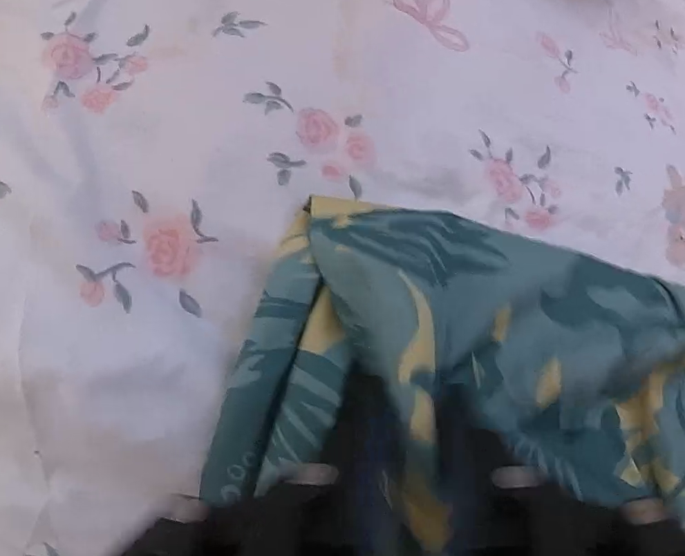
Query: As seen in the photo, which lies farther from the camera: point (536, 155) or point (151, 231)? Tell me briefly.
Result: My answer is point (536, 155).
Query: Could you work out the distance between point (602, 63) and point (151, 231)? (Unit: centimetres) Tell me briefly.
Result: It comes to 27.6 centimetres.
Query: Estimate the camera's range to point (296, 161). (Unit: centimetres) Tell me briefly.
Result: It's about 15.0 centimetres away.
